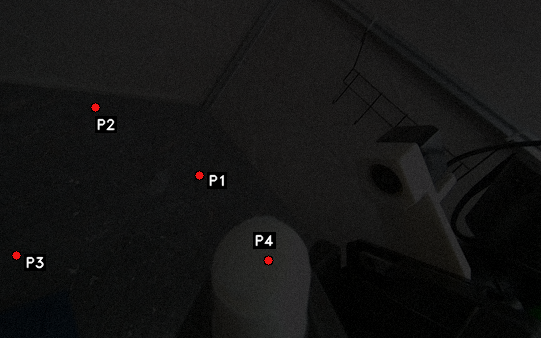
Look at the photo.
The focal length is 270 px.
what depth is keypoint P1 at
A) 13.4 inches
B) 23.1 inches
B
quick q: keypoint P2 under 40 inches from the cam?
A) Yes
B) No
A
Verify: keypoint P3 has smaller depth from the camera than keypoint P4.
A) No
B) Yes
A
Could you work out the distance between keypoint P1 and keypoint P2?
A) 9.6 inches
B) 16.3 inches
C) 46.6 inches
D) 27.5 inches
A
